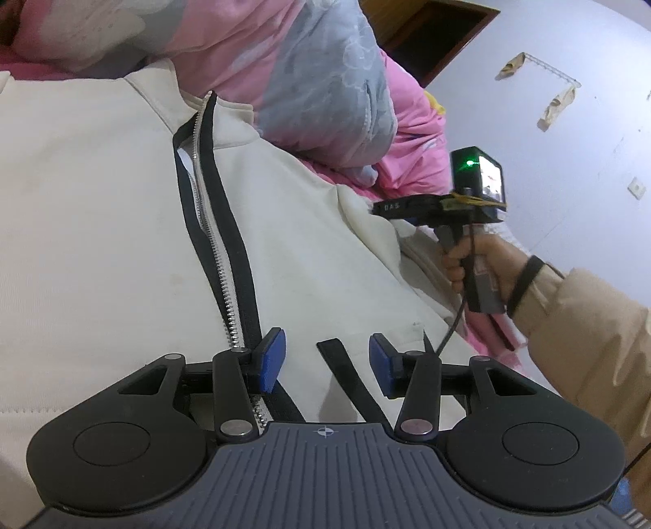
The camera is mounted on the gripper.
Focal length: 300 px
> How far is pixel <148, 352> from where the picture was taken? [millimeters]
95 millimeters
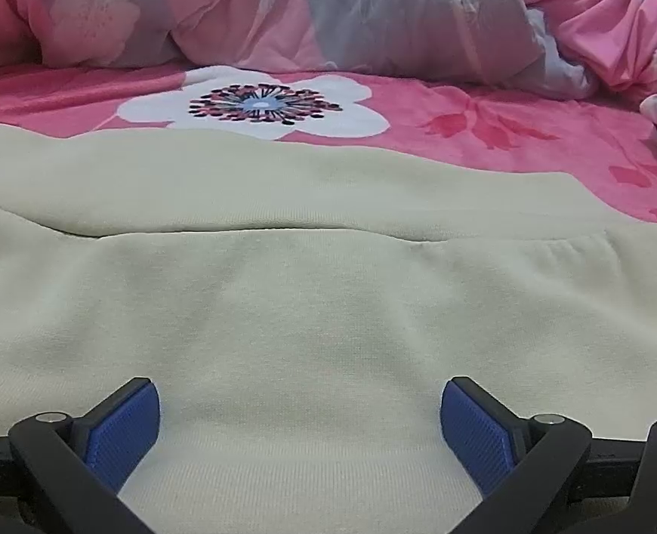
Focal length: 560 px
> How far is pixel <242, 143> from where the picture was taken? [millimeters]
246 millimeters
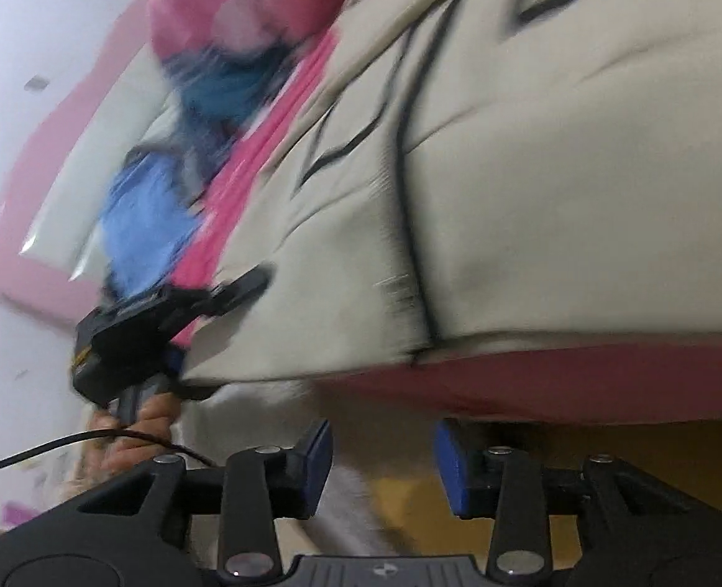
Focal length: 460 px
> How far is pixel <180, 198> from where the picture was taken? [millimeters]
851 millimeters
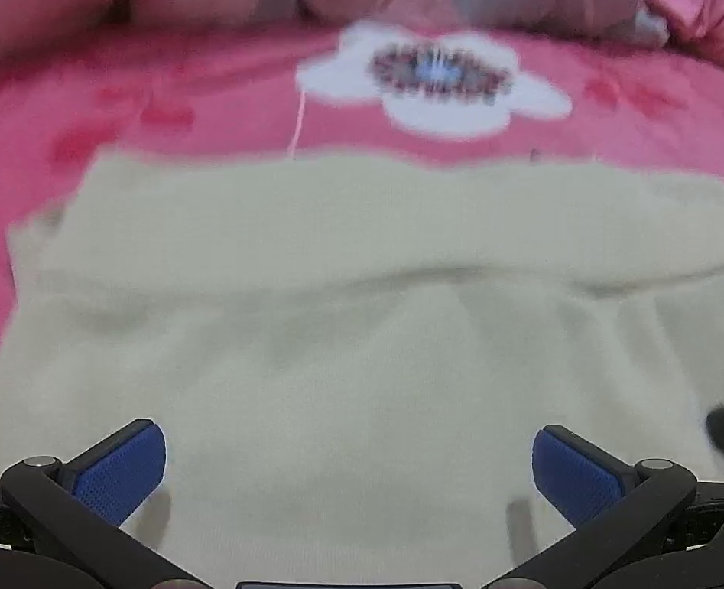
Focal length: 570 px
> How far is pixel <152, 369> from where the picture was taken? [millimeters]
184 millimeters
